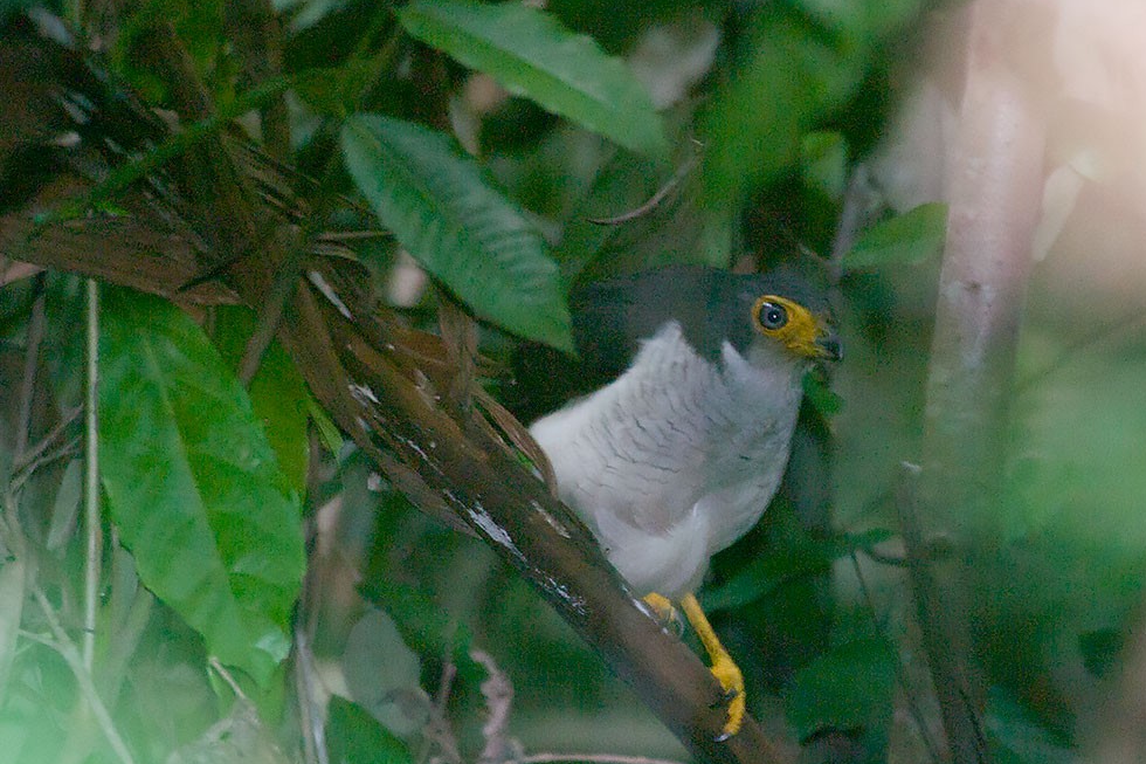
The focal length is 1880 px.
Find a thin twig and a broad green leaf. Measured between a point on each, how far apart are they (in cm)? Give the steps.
Thin twig: pixel (91, 484), depth ≈ 92.1 cm
Broad green leaf: pixel (197, 484), depth ≈ 87.5 cm
Offset across the image ≈ 6.4 cm
Depth offset = 92.1 - 87.5 = 4.6 cm
Straight-line distance = √(offset across the image² + depth offset²) = √(6.4² + 4.6²) = 7.9 cm
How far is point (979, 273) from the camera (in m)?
1.017
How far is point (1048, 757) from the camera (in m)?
1.129
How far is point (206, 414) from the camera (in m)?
0.883
